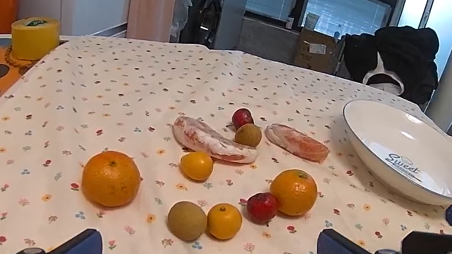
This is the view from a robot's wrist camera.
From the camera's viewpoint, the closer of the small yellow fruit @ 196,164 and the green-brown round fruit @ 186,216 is the green-brown round fruit.
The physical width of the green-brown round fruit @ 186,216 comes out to 28 millimetres.
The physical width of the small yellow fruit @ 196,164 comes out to 27 millimetres.
